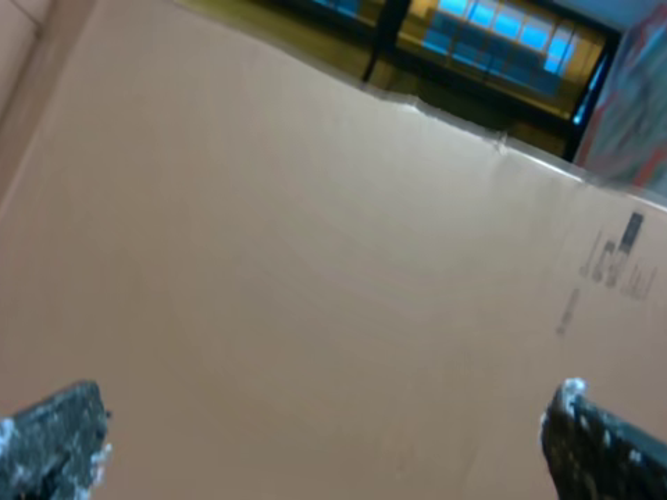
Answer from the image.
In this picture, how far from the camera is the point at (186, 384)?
I'd say 68.6 centimetres.
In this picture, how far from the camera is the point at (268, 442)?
I'd say 68.9 centimetres.
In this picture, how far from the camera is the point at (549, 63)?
I'd say 255.1 centimetres.
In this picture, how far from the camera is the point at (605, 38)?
I'd say 255.8 centimetres.
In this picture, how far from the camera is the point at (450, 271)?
I'd say 70.3 centimetres.
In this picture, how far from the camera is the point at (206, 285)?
I'd say 68.9 centimetres.
